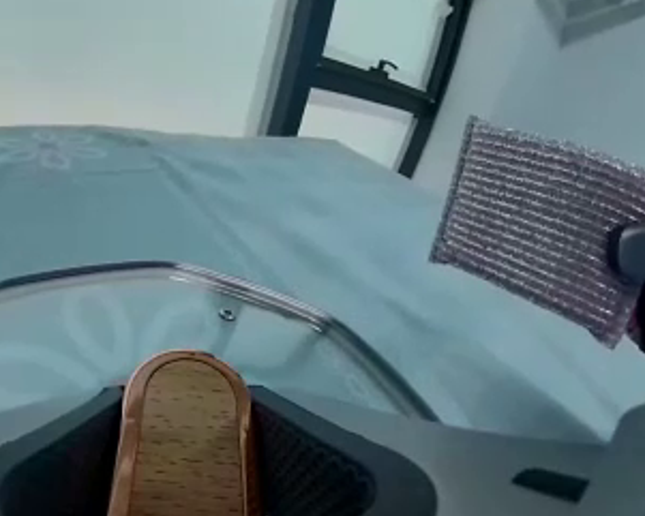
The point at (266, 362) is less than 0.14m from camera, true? No
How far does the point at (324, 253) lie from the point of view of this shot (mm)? 319mm
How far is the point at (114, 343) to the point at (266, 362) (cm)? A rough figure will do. 9cm
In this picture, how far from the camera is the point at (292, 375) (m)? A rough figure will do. 0.19m
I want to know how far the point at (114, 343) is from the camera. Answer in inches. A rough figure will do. 6in
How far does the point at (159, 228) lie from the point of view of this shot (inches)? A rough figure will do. 10in
